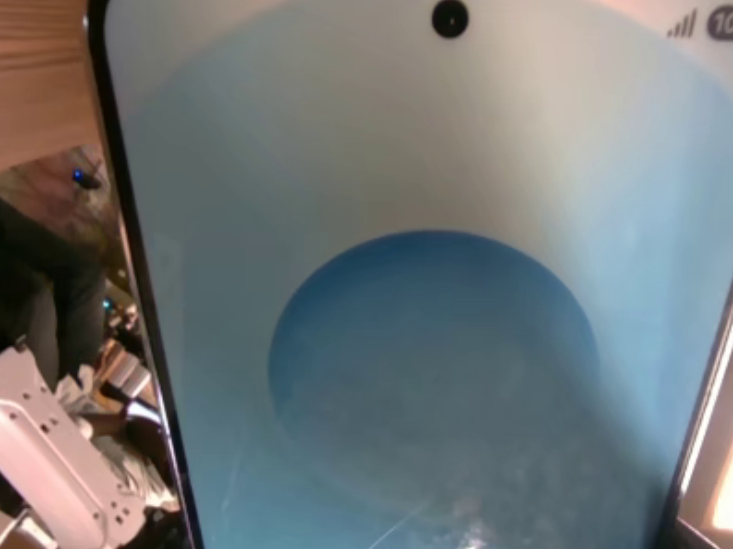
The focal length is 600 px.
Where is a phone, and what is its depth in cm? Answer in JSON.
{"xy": [449, 183], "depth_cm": 6.6}
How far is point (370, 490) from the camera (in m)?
0.085
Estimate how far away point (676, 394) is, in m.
0.076
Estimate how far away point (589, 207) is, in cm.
6.6
